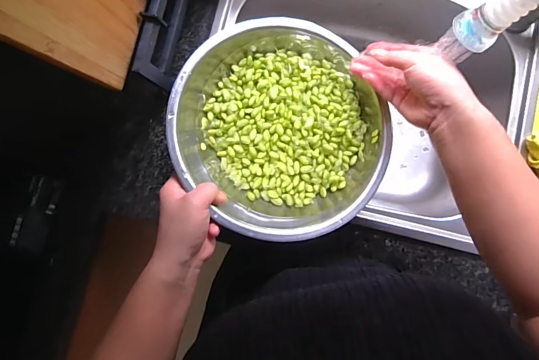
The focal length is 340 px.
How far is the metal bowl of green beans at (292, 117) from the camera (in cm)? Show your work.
Edges: (165, 132), (393, 132)
Actual span ≈ 27.9 cm
Span in pixels = 393 - 165 = 228 px
Depth = focal length × actual span / span in pixels = 340 × 27.9 / 228 = 41.6 cm
